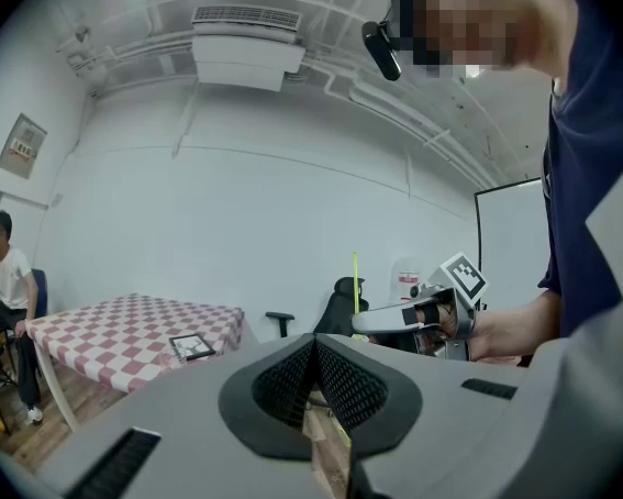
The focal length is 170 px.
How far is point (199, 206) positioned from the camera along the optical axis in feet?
4.017

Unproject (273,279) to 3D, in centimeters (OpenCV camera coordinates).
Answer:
(-32.2, 25.3, 135.4)

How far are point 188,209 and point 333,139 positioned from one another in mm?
1584

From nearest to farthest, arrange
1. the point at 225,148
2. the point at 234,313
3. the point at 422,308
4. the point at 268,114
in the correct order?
the point at 422,308, the point at 234,313, the point at 225,148, the point at 268,114

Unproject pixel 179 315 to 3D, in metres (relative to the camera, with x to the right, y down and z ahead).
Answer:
(-0.848, 0.426, 0.862)

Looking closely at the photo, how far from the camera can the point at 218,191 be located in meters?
1.271

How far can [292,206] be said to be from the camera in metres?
1.434

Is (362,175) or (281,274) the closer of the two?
(281,274)

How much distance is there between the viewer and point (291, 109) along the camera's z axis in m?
1.488

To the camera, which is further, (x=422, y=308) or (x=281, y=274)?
(x=281, y=274)

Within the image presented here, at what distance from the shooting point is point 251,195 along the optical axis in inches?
52.86

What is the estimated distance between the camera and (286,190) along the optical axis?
1427mm

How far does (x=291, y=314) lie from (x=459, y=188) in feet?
10.893

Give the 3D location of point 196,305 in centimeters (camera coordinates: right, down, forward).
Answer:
(-92.4, 44.3, 113.9)

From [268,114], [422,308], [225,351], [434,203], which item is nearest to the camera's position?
[422,308]

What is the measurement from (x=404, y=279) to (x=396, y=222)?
0.649 metres

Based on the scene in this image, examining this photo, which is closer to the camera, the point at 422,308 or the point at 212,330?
the point at 422,308

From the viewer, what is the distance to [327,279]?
1480 millimetres

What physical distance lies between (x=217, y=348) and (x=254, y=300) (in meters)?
0.691

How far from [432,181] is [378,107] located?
1354 millimetres

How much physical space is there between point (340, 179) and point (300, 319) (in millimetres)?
1385

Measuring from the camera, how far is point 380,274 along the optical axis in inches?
64.45

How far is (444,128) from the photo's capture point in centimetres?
133.6
